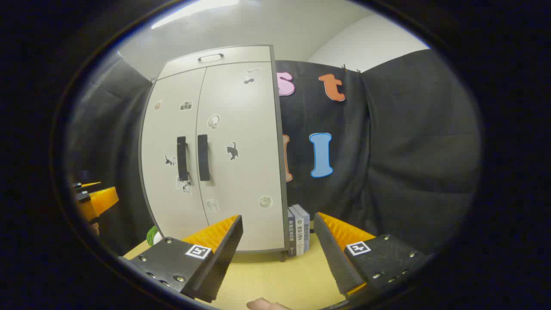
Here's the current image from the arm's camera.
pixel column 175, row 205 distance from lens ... 34.9 centimetres
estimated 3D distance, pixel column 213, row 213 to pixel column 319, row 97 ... 92.7 centimetres
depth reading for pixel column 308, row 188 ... 83.6 centimetres
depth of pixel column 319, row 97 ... 80.6 centimetres
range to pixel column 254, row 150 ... 40.2 centimetres
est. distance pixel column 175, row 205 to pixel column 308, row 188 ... 73.1 centimetres
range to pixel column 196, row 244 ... 7.4 centimetres
